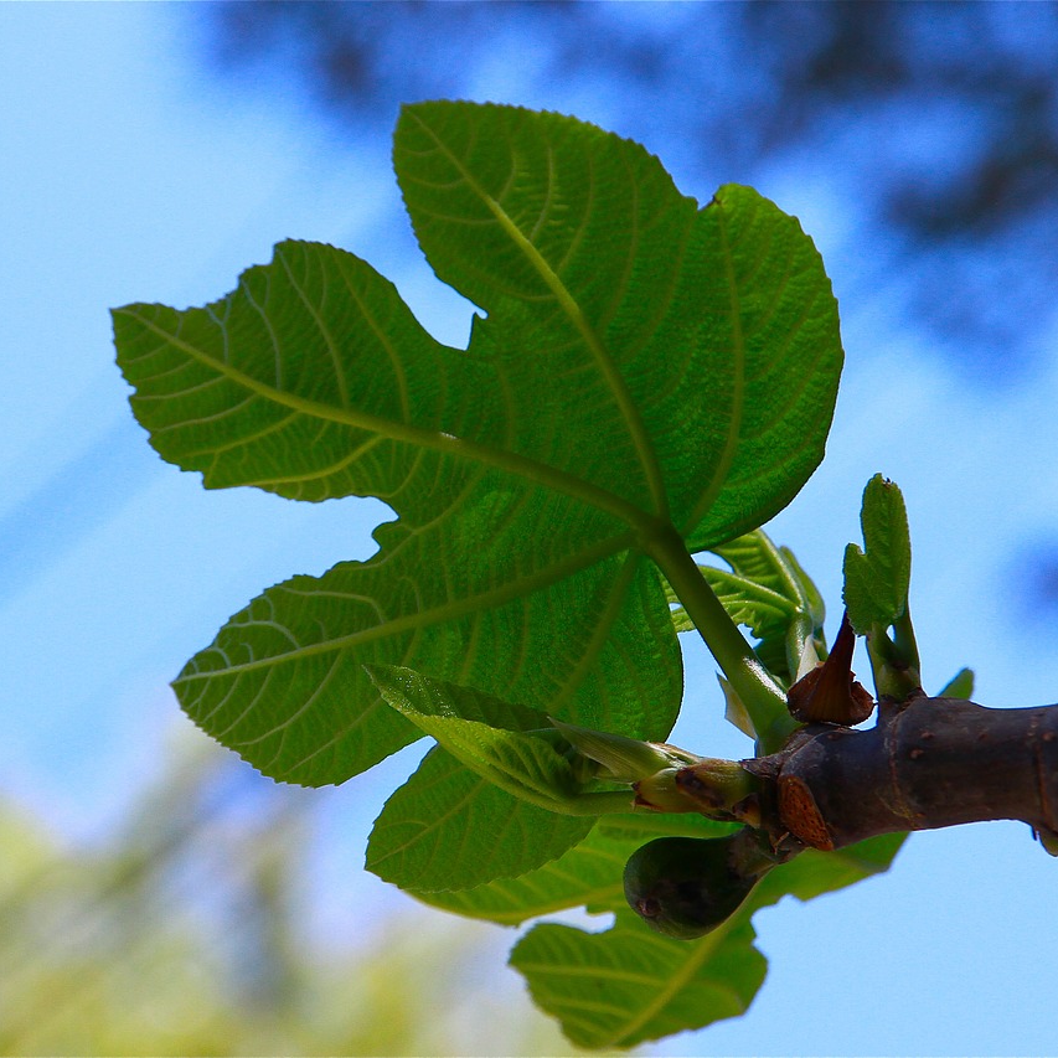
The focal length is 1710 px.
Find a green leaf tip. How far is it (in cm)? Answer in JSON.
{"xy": [883, 589], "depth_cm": 19.5}
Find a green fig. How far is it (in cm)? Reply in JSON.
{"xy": [691, 882], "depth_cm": 19.8}
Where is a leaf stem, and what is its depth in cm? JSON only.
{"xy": [712, 620], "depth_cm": 21.4}
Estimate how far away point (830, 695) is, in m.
0.199
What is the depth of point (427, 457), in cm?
22.7
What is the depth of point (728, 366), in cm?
21.7
